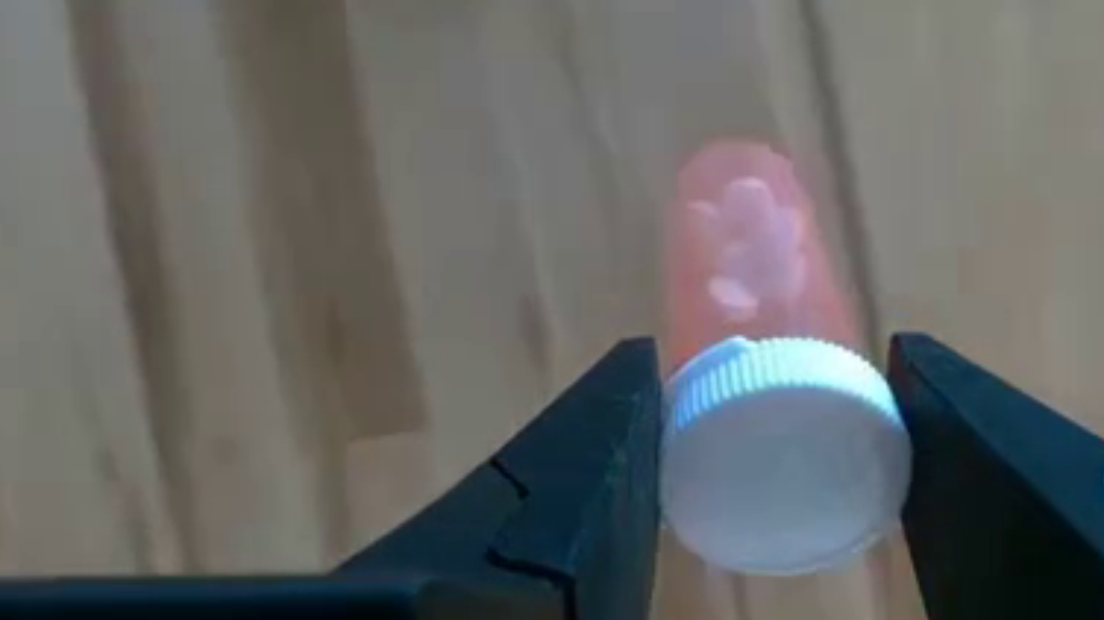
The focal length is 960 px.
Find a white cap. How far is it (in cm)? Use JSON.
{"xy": [782, 427], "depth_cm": 9.1}
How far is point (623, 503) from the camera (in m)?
0.074
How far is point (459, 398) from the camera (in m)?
0.317
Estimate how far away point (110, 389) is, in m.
0.306
